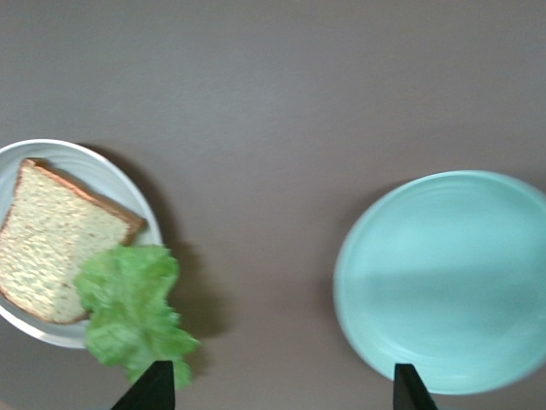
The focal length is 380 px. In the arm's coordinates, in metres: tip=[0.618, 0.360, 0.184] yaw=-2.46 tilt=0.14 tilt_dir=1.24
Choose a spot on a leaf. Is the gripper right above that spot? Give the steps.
Leaf: at (132, 311)
Going straight down, the gripper lands at: (323, 260)
Error right in the image ≈ -0.171 m
Error up in the image ≈ -0.041 m
Image right, in the arm's axes = (cos(yaw), sin(yaw)) = (cos(-2.46), sin(-2.46)) = (-0.777, -0.630)
Image up, in the arm's axes = (-sin(yaw), cos(yaw)) = (0.630, -0.777)
Move = error right · image right + error up · image up = -0.171 · (-0.777, -0.630) + (-0.041) · (0.630, -0.777) = (0.107, 0.140) m
New position = tip + move = (0.618, 0.360) + (0.107, 0.140) = (0.725, 0.500) m
Length of the move = √(0.107² + 0.140²) = 0.176 m
Lined up (within 0.02 m)? 0.176 ≥ 0.02, so no
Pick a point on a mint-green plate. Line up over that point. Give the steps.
Mint-green plate: at (461, 282)
Going straight down, the gripper lands at: (323, 260)
Error right in the image ≈ 0.123 m
Error up in the image ≈ -0.016 m
Image right, in the arm's axes = (cos(yaw), sin(yaw)) = (cos(-2.46), sin(-2.46)) = (-0.777, -0.630)
Image up, in the arm's axes = (-sin(yaw), cos(yaw)) = (0.630, -0.777)
Move = error right · image right + error up · image up = 0.123 · (-0.777, -0.630) + (-0.016) · (0.630, -0.777) = (-0.106, -0.065) m
New position = tip + move = (0.618, 0.360) + (-0.106, -0.065) = (0.512, 0.295) m
Length of the move = √((-0.106)² + (-0.065)²) = 0.124 m
Lined up before the move (within 0.02 m)? 0.124 ≥ 0.02, so no
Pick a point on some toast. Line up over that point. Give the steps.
Toast: at (53, 255)
Going straight down, the gripper lands at: (323, 260)
Error right in the image ≈ -0.254 m
Error up in the image ≈ 0.008 m
Image right, in the arm's axes = (cos(yaw), sin(yaw)) = (cos(-2.46), sin(-2.46)) = (-0.777, -0.630)
Image up, in the arm's axes = (-sin(yaw), cos(yaw)) = (0.630, -0.777)
Move = error right · image right + error up · image up = -0.254 · (-0.777, -0.630) + 0.008 · (0.630, -0.777) = (0.202, 0.154) m
New position = tip + move = (0.618, 0.360) + (0.202, 0.154) = (0.820, 0.514) m
Length of the move = √(0.202² + 0.154²) = 0.254 m
Lined up before the move (within 0.02 m)? 0.254 ≥ 0.02, so no
